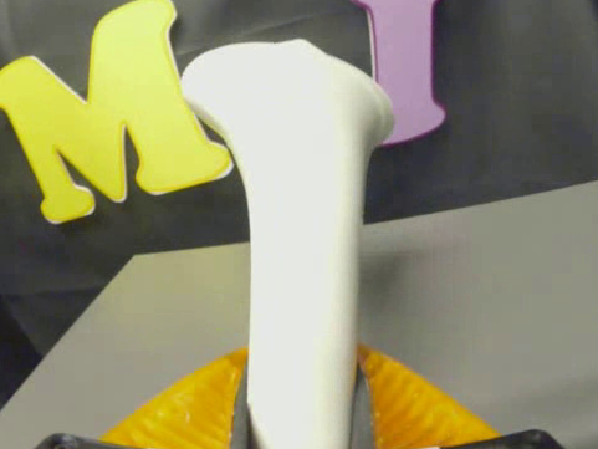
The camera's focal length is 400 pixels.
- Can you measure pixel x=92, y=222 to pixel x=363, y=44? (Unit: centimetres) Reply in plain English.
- Just about 50.2 cm.
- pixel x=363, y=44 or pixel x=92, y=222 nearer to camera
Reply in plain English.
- Pixel x=363, y=44 is closer to the camera.
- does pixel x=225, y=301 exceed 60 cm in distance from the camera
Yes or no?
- no
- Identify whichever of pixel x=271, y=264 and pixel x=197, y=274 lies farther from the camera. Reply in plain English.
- I think pixel x=197, y=274.
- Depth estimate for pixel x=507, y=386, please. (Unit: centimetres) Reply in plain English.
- Maybe 16.4 cm.
